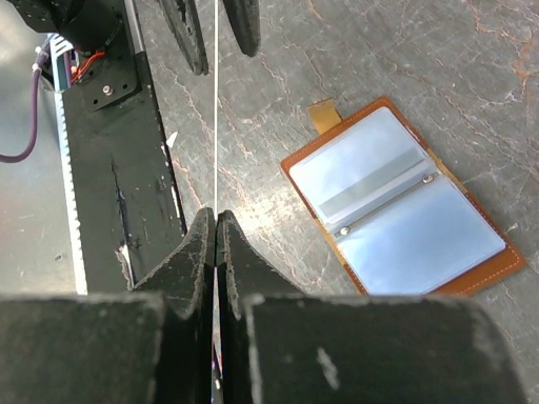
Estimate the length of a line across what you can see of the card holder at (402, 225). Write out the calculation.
Actual size ≈ 10.1 cm
Edge pixels: (338, 257), (454, 178)
Size in pixels = √((454 - 338)² + (257 - 178)²) = 140 px
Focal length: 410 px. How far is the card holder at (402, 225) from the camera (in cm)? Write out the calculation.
Depth = focal length · actual size / size in pixels = 410 · 10.1 / 140 = 29.6 cm
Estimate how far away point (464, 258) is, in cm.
27.8
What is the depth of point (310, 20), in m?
0.390
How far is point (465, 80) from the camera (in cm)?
32.0
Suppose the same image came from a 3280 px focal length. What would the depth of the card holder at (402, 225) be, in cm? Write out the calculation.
Depth = focal length · actual size / size in pixels = 3280 · 10.1 / 140 = 236.6 cm
